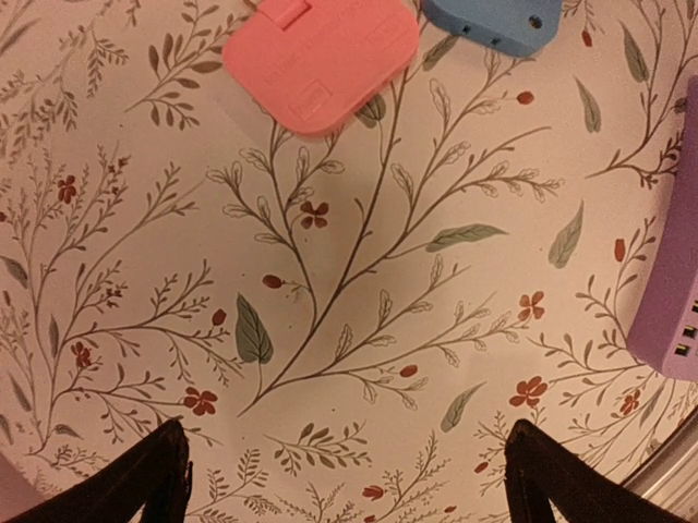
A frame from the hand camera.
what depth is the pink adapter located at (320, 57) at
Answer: Close to 12.0 cm.
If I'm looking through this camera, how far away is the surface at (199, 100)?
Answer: 13.9 cm, roughly.
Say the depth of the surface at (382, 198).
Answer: 14.5 cm, roughly.
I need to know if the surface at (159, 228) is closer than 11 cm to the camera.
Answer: No
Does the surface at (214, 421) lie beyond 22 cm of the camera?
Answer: No
